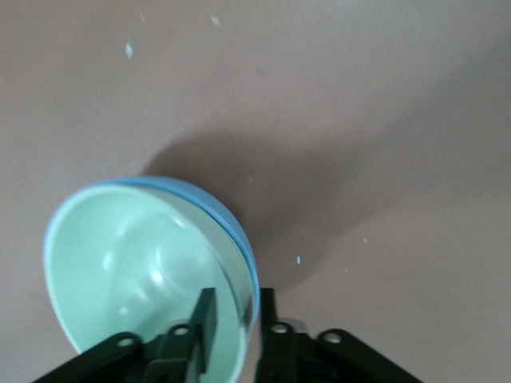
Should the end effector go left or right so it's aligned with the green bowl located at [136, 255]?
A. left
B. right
A.
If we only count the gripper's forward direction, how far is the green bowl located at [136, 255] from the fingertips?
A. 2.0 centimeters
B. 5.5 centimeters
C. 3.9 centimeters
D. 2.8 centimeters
C.
